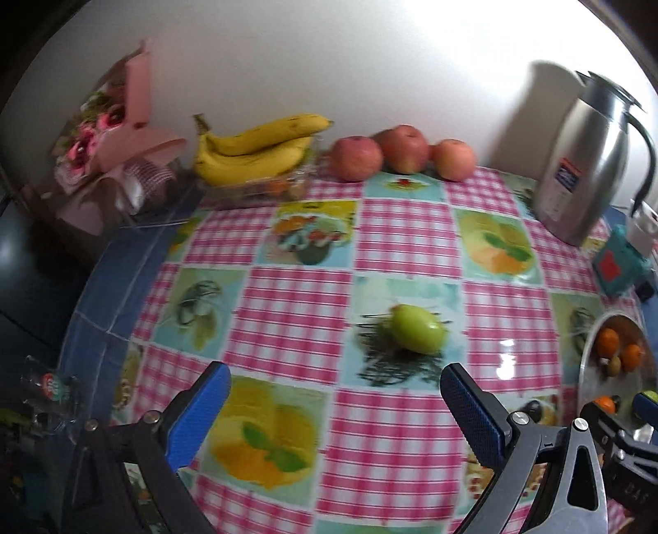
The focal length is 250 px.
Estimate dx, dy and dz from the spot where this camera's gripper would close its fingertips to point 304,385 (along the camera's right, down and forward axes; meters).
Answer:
(-0.027, 0.054, 0.092)

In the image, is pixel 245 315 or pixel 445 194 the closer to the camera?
pixel 245 315

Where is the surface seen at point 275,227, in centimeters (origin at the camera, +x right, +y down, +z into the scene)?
(-7.7, -8.2, 32.5)

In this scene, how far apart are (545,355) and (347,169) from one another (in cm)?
35.0

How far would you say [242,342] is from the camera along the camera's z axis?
9.87 inches

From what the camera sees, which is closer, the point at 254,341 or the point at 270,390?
the point at 270,390

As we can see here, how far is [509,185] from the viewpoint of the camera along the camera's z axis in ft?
1.089

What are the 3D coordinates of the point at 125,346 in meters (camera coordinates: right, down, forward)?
(-0.296, 0.081, 0.263)

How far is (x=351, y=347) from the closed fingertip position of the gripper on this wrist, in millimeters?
109

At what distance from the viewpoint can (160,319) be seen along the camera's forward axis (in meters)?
0.279

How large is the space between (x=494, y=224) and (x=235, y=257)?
35.2cm

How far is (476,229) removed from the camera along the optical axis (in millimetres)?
286

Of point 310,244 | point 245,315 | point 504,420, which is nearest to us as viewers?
point 504,420

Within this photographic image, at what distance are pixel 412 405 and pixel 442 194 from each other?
0.287 metres

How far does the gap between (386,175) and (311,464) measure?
0.396m

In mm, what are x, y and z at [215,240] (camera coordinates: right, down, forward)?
(-169, -69, 330)

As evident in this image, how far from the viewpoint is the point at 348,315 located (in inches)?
9.94

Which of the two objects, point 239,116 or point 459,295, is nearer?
point 459,295

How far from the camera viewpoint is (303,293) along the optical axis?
10.67 inches

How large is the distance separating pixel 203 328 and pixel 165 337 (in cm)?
6.2

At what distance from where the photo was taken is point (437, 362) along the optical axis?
0.216m

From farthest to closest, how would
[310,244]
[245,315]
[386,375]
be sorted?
[310,244]
[245,315]
[386,375]

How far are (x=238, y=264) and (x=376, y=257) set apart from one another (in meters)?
0.171

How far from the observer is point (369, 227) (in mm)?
305

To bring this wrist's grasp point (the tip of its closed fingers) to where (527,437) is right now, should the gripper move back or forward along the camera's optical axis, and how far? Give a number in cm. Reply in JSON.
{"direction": "back", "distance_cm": 7.9}

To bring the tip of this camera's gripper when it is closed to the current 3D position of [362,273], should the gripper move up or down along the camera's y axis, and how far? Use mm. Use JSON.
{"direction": "up", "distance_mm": 52}

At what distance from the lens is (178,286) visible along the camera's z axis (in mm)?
302
